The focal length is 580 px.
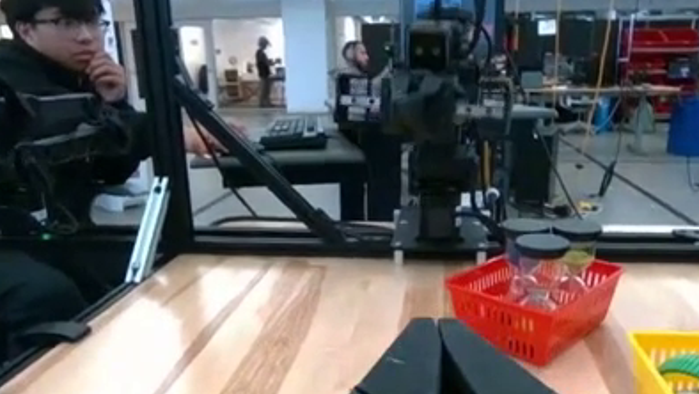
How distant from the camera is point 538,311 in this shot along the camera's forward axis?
0.46 m

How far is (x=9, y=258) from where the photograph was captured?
2.804 ft

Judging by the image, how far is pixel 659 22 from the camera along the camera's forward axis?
481.8 cm

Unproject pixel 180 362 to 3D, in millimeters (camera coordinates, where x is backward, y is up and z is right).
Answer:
(-508, -147, -149)

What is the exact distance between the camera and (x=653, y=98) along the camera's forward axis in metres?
5.21

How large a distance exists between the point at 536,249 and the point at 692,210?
4.45m

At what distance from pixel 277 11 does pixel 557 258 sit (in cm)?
456.0

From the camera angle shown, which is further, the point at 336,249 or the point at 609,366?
the point at 336,249

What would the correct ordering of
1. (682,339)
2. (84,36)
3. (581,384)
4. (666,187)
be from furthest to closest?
1. (666,187)
2. (84,36)
3. (581,384)
4. (682,339)

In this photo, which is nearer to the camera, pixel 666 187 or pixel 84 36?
pixel 84 36

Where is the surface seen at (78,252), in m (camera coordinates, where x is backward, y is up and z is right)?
(-0.839, -0.082, -0.384)

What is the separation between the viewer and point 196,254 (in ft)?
2.65

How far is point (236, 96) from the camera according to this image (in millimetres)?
4825

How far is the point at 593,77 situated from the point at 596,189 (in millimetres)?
953

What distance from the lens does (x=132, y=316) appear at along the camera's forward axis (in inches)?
24.05

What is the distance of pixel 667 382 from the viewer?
0.38 metres

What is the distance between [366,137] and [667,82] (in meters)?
4.67

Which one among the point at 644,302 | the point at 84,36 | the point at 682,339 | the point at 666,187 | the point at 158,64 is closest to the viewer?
the point at 682,339

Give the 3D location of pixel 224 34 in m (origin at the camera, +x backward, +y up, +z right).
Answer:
(-4.760, 1.275, -0.981)

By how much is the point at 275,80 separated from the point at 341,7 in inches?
31.06

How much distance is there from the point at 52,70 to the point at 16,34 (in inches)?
4.72

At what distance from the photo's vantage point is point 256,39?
15.635ft

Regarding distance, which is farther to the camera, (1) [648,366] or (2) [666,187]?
(2) [666,187]
